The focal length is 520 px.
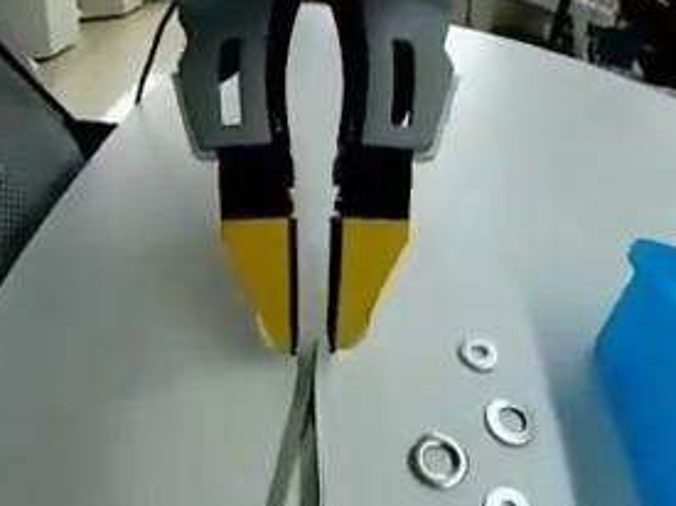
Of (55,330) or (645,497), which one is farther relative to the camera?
(55,330)

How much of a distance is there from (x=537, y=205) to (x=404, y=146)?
0.169 m

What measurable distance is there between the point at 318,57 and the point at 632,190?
28.7cm

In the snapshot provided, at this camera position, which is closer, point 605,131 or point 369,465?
point 369,465

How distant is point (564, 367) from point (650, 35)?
235.7cm

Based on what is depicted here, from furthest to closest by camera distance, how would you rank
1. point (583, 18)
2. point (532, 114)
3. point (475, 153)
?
point (583, 18), point (532, 114), point (475, 153)

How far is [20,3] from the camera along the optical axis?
98.85 inches

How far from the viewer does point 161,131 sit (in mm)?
308

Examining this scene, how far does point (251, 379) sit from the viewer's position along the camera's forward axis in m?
0.167

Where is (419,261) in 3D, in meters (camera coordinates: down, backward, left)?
(0.003, -0.229, -0.036)

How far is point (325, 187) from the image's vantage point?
10.61 inches

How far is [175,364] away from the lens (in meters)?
0.168

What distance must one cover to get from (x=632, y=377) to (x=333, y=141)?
0.706 feet

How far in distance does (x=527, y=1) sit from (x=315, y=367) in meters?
2.345

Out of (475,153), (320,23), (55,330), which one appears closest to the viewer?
(55,330)

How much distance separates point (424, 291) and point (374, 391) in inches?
2.31

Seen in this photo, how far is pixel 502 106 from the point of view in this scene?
41.9 centimetres

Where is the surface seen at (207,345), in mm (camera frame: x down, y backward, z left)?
(32, -177, 46)

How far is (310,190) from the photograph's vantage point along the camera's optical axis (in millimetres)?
265

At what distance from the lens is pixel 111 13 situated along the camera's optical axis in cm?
348.1

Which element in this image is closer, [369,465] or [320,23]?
[369,465]

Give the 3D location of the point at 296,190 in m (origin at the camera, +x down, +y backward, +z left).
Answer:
(-0.032, -0.263, 0.021)

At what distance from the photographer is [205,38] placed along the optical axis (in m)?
0.141
